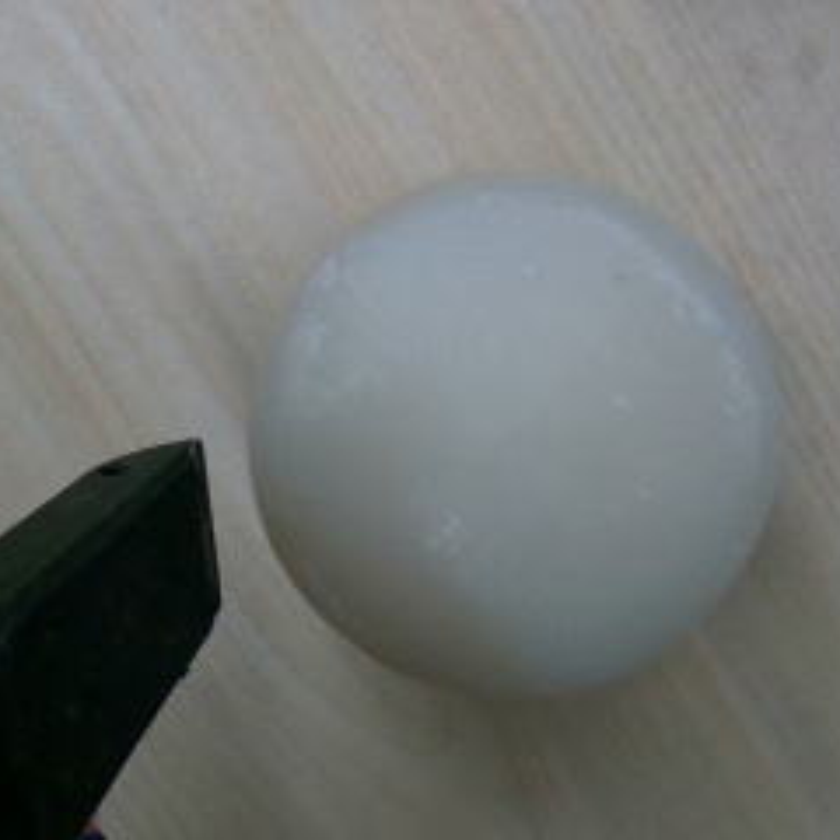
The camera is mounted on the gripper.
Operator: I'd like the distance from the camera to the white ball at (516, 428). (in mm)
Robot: 83
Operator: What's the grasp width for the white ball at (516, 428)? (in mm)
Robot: 60
